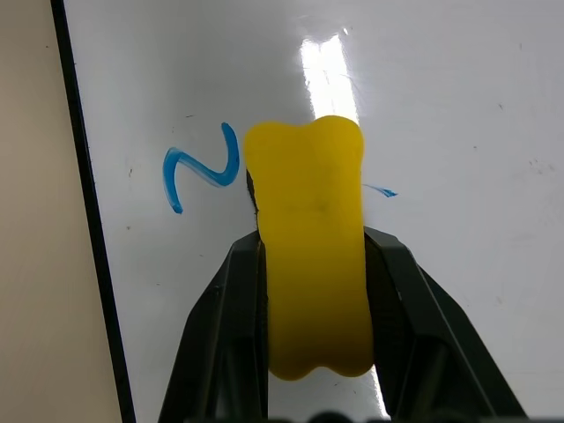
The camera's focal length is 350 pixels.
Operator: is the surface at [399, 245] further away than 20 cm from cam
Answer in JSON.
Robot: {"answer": false}
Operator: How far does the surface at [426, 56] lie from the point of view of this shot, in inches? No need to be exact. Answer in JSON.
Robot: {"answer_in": 5}
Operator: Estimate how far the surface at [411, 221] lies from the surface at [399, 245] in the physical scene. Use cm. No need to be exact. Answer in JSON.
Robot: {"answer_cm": 5}
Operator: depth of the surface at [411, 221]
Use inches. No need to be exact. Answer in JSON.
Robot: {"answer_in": 5}
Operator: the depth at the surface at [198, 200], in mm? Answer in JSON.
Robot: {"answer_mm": 128}
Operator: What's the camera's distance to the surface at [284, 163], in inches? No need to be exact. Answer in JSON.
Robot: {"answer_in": 3}
